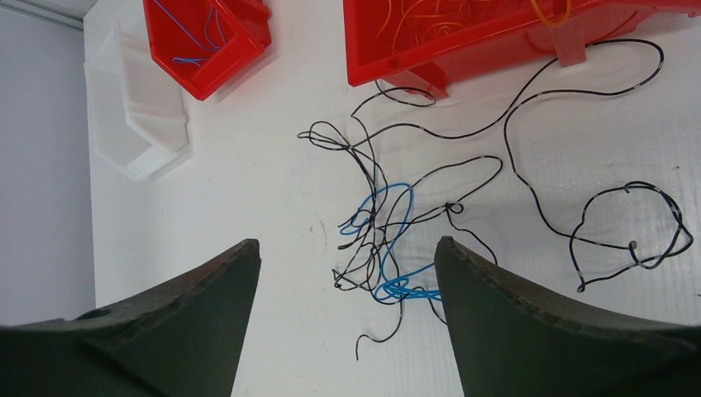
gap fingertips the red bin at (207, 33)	16.8 inches
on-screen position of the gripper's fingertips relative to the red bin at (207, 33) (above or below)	below
